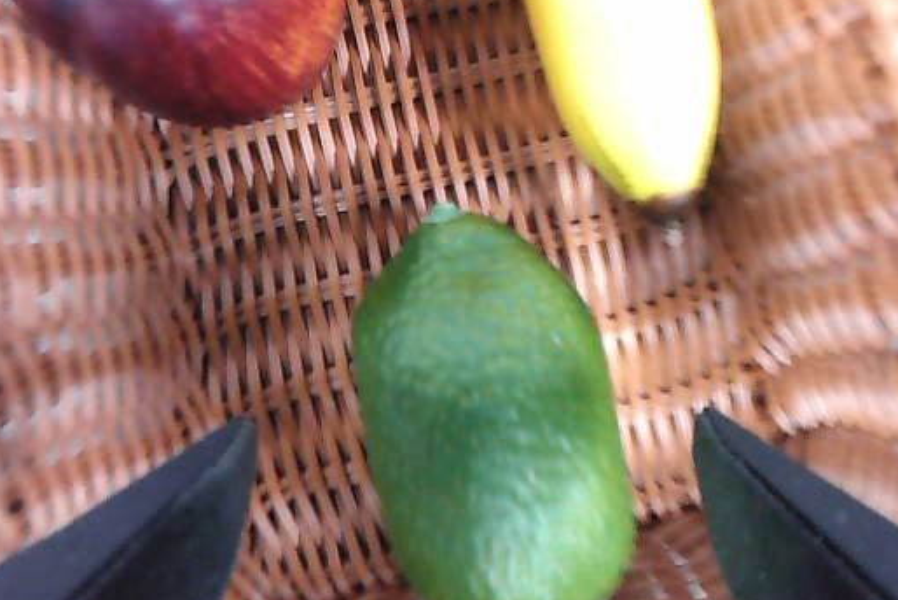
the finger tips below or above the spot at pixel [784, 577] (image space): above
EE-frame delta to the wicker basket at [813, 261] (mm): right by 72, up by 7 and forward by 55
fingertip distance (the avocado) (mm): 16
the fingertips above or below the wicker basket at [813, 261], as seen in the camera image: below
